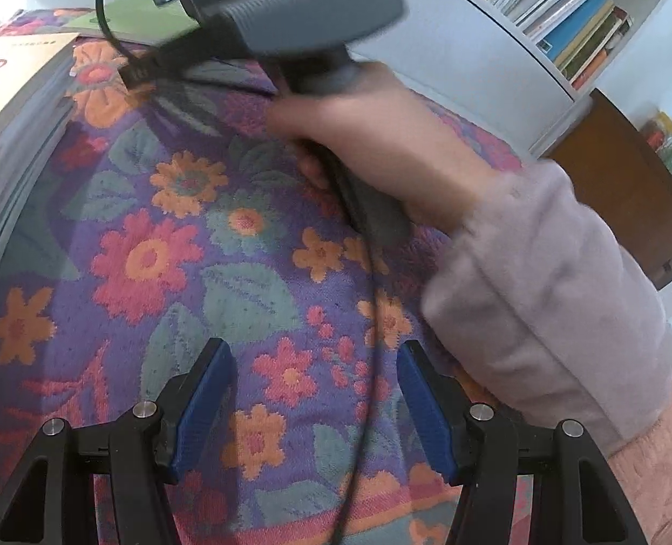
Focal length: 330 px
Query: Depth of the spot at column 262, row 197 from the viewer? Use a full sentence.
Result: Relative to the camera, the spot at column 262, row 197 sits at a depth of 164 mm.
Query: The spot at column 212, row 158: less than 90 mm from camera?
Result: no
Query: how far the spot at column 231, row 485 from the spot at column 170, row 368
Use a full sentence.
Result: The straight-line distance between the spot at column 231, row 485 and the spot at column 170, row 368 is 47 mm.
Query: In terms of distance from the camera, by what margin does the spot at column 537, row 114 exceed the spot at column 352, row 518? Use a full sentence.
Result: The depth offset of the spot at column 537, row 114 relative to the spot at column 352, row 518 is 422 mm.
